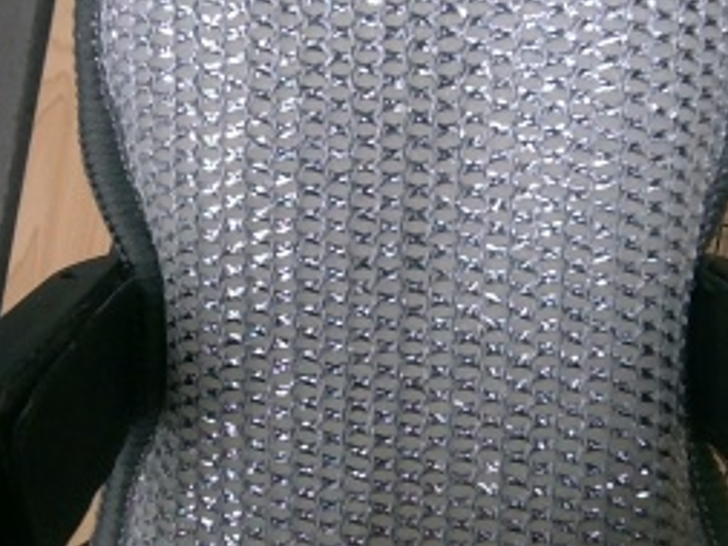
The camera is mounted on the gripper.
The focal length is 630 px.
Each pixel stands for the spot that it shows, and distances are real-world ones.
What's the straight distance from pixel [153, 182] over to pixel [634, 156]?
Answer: 2.3 inches
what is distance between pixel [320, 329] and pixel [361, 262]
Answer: 0.4 inches
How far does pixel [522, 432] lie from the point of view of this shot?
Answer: 3.2 inches
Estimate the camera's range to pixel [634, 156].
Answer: 3.0 inches
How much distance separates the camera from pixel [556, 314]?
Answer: 3.1 inches
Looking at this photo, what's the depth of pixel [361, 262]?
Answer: 3.1 inches
